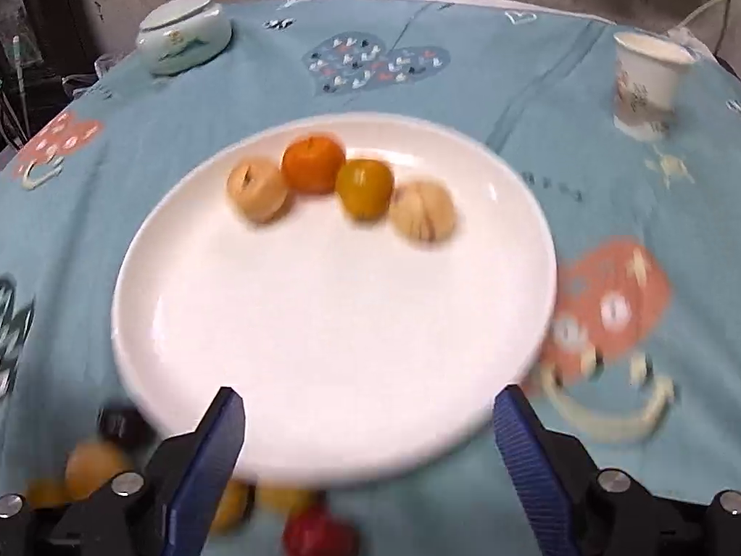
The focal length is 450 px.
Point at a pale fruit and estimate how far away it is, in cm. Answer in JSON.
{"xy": [423, 212], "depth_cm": 25.3}
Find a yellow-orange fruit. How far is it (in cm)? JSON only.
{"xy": [364, 188], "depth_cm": 26.8}
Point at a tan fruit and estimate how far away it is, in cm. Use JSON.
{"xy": [257, 190], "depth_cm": 28.0}
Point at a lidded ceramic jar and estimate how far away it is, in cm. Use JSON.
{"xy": [184, 34], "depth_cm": 47.2}
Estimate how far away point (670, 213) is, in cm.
26.1
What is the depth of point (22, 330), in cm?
26.9
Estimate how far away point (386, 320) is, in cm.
24.2
